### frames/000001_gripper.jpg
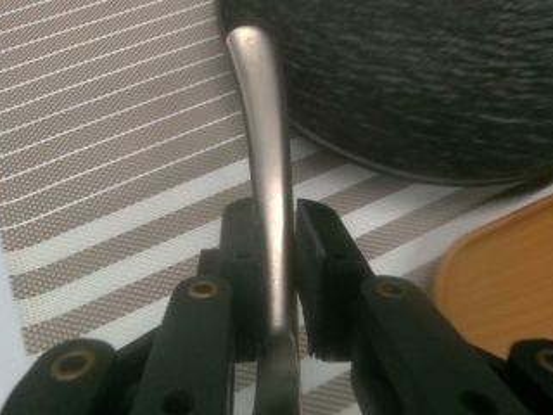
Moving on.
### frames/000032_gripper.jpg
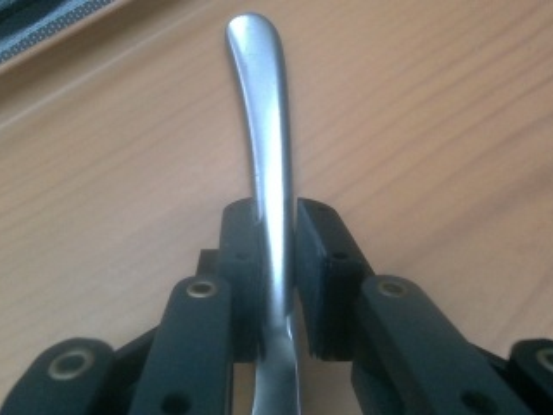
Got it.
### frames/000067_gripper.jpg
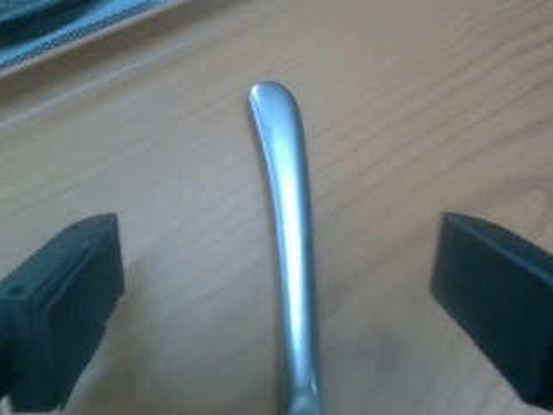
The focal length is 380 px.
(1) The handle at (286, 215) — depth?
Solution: 128 millimeters
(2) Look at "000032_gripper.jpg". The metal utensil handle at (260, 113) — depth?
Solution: 107 millimeters
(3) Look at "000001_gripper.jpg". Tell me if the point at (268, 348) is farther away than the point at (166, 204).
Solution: No
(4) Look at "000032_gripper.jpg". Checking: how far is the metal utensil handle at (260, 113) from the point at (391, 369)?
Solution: 74 millimeters
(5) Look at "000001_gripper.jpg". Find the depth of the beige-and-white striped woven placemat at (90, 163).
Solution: 169 millimeters
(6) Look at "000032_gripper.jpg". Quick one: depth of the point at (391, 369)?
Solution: 58 millimeters
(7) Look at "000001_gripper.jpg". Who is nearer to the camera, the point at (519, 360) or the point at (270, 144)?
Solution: The point at (519, 360)
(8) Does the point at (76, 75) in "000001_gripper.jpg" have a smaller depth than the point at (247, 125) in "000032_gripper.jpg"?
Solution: No
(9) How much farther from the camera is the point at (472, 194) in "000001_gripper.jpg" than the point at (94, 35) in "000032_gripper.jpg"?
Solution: 63 millimeters
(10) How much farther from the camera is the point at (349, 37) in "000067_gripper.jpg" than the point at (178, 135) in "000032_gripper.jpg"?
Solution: 49 millimeters
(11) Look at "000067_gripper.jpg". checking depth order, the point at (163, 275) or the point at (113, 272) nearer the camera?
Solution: The point at (113, 272)
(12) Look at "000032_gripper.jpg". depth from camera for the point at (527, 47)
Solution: 150 millimeters
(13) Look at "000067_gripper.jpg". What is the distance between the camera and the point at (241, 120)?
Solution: 140 millimeters
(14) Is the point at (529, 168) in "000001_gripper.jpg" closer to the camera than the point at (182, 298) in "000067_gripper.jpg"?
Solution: No
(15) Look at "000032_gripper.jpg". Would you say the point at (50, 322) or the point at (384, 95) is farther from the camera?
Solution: The point at (384, 95)
